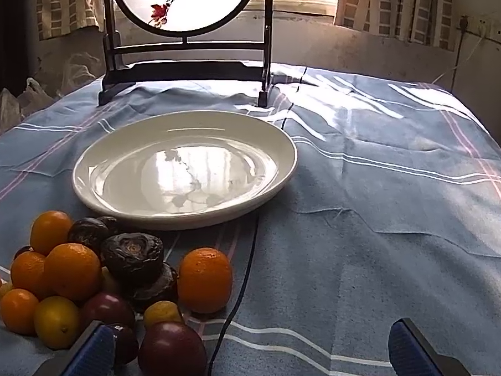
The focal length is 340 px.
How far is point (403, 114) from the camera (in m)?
0.591
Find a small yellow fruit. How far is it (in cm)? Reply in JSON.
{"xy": [163, 310], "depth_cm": 21.7}
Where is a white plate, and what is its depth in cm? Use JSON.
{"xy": [179, 171], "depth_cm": 39.3}
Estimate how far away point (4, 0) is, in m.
1.030
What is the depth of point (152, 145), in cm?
43.9
